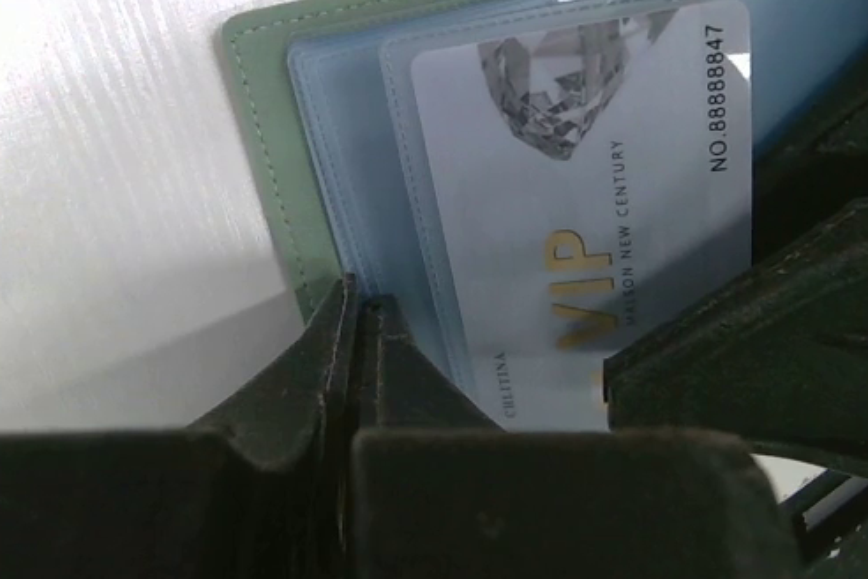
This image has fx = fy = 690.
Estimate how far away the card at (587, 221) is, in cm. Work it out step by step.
True size ≈ 5.7 cm
Endpoints: (444, 239), (750, 202)
Size in pixels = √((750 − 444)² + (239 − 202)²) = 308 px
Depth = focal length × true size ÷ size in pixels = 690 × 5.7 ÷ 308 = 12.8 cm
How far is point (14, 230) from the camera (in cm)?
12.7
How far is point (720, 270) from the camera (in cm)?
12.8
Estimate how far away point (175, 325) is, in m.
0.14
